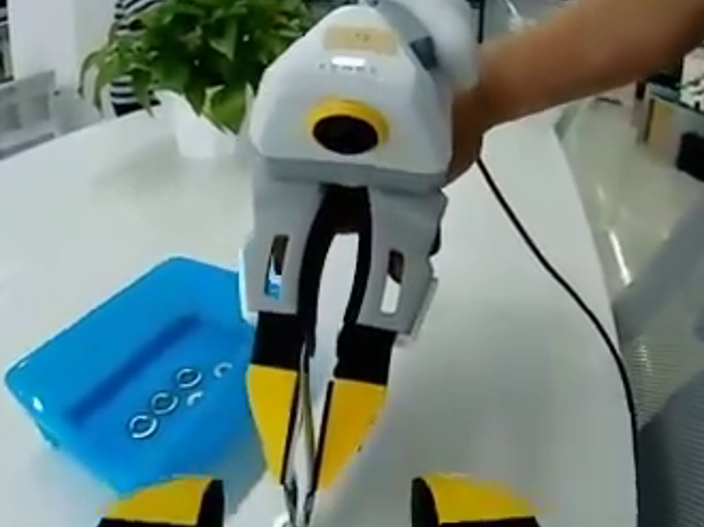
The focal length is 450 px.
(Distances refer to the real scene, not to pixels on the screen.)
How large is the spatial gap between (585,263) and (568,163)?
1.574ft

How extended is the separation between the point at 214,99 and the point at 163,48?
12.1 centimetres

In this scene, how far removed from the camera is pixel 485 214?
56.9 centimetres

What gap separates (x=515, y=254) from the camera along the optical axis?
47.5cm

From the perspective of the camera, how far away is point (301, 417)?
17.4 centimetres

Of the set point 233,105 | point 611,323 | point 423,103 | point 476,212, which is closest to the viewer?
point 423,103

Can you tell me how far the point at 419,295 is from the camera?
180 millimetres

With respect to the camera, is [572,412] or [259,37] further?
[259,37]

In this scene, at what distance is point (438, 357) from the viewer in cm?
32.4

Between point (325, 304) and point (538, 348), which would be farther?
point (325, 304)

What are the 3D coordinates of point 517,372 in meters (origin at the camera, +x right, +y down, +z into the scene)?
(0.123, 0.079, 0.311)

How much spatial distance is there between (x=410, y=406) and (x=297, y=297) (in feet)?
0.461

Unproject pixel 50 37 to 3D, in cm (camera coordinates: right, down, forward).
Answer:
(-212.7, -167.1, 240.6)

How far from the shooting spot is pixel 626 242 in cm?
262.1

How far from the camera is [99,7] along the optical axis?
245.9 centimetres

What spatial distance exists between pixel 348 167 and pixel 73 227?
1.561 ft

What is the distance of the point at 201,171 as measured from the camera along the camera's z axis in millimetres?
680

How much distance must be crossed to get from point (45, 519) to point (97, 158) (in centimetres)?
75.6

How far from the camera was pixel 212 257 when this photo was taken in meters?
0.438

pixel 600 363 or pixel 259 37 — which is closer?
pixel 600 363

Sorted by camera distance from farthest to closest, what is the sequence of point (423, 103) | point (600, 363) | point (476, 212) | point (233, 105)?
point (233, 105)
point (476, 212)
point (600, 363)
point (423, 103)

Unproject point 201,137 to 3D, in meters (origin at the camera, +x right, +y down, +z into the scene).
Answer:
(-0.252, -0.216, 0.713)

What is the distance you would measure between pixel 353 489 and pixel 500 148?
32.78 inches
